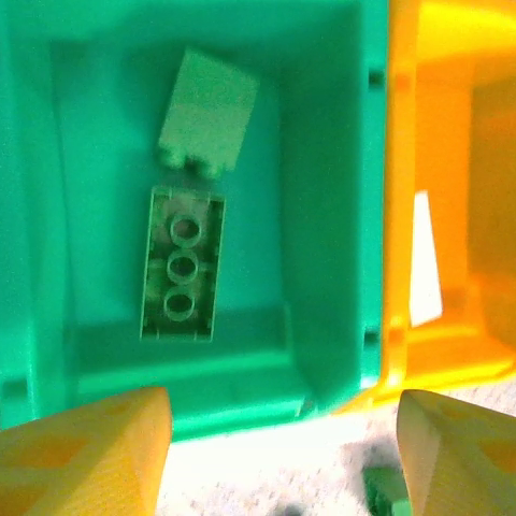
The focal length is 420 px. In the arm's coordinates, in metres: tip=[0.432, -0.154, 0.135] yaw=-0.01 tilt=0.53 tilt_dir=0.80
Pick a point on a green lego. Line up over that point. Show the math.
Green lego: at (385, 489)
Spot straight below the gripper: (200, 314)
Offset right in the image ~ 0.104 m
Offset up in the image ~ -0.111 m
Image right, in the arm's axes = (cos(yaw), sin(yaw)) = (cos(-0.01), sin(-0.01)) = (1.000, -0.010)
Image up, in the arm's axes = (-sin(yaw), cos(yaw)) = (0.010, 1.000)
Move = offset right * image right + offset up * image up = 0.104 * (1.000, -0.010) + (-0.111) * (0.010, 1.000) = (0.103, -0.112) m
Goal = tip + move = (0.432, -0.154) + (0.103, -0.112) = (0.535, -0.266) m
Distance to move = sqrt(0.103**2 + (-0.112)**2) = 0.152 m
Lined up before moving (within 0.02 m)? 0.152 >= 0.02, so no
